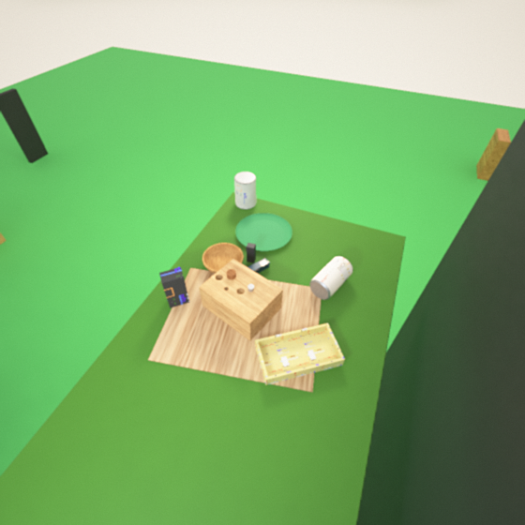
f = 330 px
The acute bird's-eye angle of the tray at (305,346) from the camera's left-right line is 15°.
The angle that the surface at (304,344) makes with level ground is 0°.
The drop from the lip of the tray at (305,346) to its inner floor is 23 mm.
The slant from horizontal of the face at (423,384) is 90°.
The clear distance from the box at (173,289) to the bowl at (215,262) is 82 mm.
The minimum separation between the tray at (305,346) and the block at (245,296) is 18 mm.
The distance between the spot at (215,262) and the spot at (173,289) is 187 mm.
